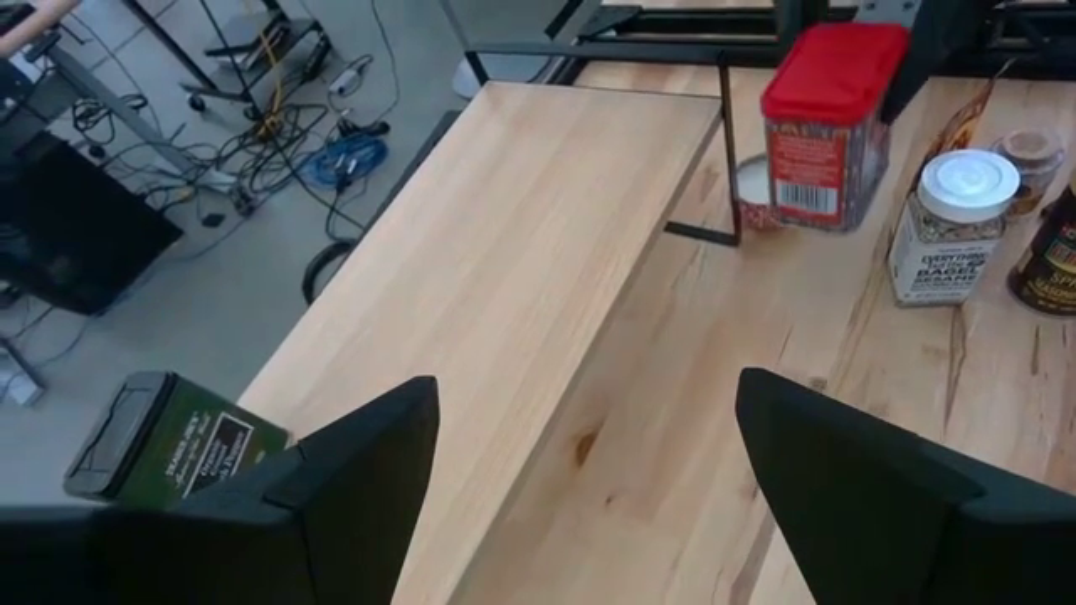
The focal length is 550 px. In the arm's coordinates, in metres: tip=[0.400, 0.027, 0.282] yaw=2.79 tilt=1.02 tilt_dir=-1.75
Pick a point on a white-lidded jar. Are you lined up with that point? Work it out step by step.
White-lidded jar: pixel (950, 229)
Spot straight below the gripper: below the image
Gap right in the image ≈ 0.183 m
Gap up in the image ≈ 0.172 m
Image right, in the arm's axes = (cos(yaw), sin(yaw)) = (cos(2.79), sin(2.79)) = (-0.939, 0.344)
Image up, in the arm's axes = (-sin(yaw), cos(yaw)) = (-0.344, -0.939)
Move = gap right × image right + gap up × image up = 0.183 × (-0.939, 0.344) + 0.172 × (-0.344, -0.939) = (-0.231, -0.099) m
Goal = tip + move = (0.400, 0.027) + (-0.231, -0.099) = (0.169, -0.072) m
Length of the move = √((-0.231)² + (-0.099)²) = 0.251 m
Lined up (within 0.02 m)? 0.251 ≥ 0.02, so no
